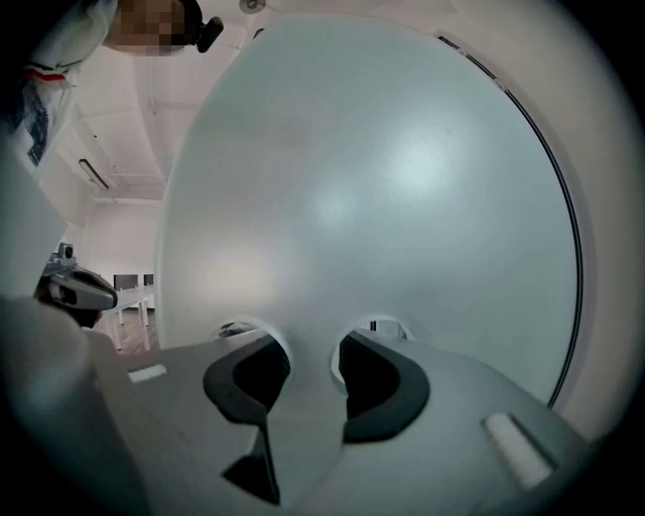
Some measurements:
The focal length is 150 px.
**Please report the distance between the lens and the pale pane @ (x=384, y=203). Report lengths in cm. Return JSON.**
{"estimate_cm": 11.1}

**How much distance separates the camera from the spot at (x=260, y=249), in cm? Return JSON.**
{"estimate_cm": 11.5}

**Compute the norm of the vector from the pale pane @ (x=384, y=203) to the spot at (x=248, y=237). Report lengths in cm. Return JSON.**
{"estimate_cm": 11.2}

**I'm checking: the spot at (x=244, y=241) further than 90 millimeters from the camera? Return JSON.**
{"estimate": true}

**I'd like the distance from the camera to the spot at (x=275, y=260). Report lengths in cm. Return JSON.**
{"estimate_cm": 11.4}

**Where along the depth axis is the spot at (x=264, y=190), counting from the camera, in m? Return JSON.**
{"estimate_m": 0.118}

